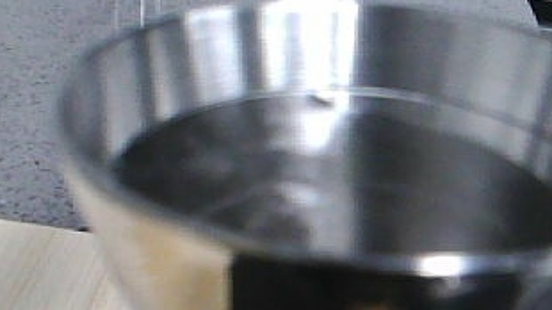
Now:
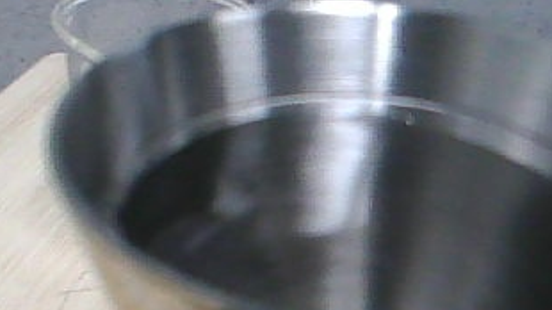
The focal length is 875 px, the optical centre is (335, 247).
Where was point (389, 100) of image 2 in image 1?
moved
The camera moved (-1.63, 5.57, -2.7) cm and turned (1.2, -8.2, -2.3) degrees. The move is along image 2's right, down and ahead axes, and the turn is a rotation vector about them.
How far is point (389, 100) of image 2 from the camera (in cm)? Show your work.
In image 1: it moved, so can't triangulate
Estimated depth ≈ 10.4 cm
